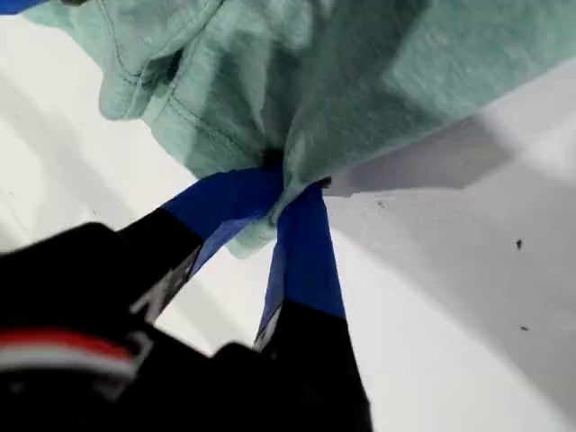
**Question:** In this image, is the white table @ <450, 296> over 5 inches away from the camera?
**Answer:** yes

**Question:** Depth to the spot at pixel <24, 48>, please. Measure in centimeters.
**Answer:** ~23.7 centimeters

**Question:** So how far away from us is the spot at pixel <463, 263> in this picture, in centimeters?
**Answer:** ~14.1 centimeters

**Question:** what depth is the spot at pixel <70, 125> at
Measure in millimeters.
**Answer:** ~249 millimeters

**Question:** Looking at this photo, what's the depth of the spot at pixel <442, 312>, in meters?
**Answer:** ~0.156 meters

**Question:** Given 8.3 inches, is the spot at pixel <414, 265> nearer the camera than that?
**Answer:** yes

